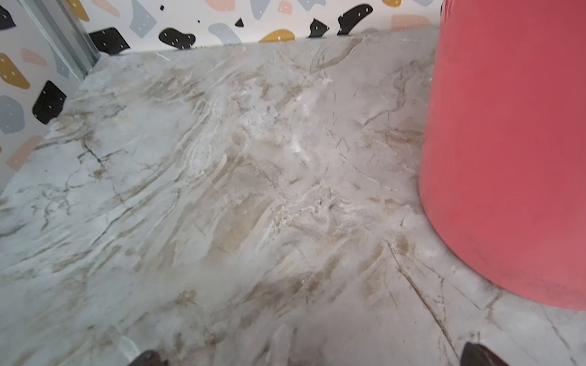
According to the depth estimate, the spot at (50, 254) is 9.4 inches from the camera.
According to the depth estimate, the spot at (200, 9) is 16.0 inches from the camera.
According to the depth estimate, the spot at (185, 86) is 14.4 inches from the camera.
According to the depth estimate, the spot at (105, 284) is 8.6 inches from the camera.
